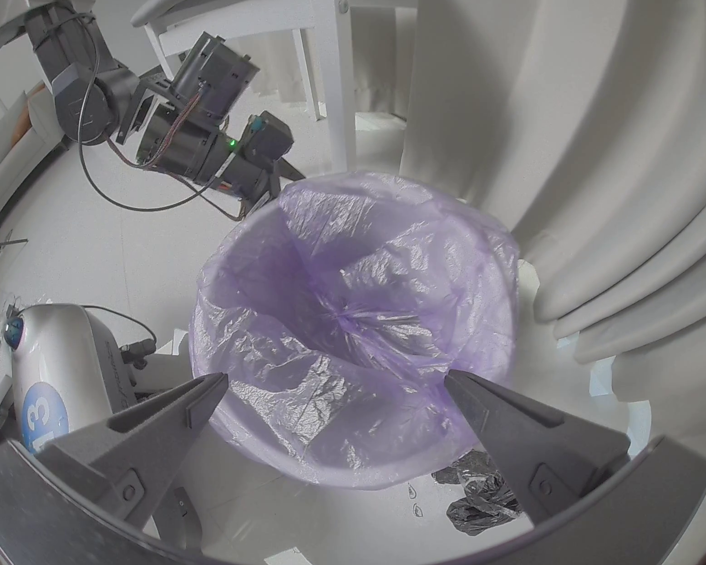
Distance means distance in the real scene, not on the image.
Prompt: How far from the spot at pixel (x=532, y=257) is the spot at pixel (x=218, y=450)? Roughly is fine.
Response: 63 cm.

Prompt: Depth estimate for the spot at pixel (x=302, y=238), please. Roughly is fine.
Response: 21 cm.

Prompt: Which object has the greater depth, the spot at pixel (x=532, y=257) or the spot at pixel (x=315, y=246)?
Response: The spot at pixel (x=532, y=257).

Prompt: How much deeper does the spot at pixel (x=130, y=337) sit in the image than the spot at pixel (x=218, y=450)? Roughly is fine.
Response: 8 cm.

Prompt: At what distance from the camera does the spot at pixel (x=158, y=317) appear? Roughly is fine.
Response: 39 cm.

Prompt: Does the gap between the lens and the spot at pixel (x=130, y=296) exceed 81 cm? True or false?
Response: False.

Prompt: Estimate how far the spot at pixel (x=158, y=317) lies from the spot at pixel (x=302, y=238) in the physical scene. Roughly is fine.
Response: 41 cm.

